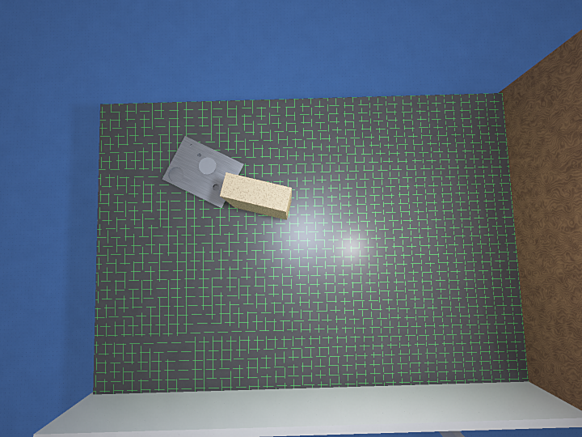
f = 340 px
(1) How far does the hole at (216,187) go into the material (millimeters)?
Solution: 10 mm
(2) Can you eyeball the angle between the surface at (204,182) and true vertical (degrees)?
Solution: 90°
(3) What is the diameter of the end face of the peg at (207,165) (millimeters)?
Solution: 53 mm
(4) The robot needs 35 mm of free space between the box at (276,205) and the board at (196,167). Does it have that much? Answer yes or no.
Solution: no
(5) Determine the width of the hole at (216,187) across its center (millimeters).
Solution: 21 mm
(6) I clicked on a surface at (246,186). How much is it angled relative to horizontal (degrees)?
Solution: 0°
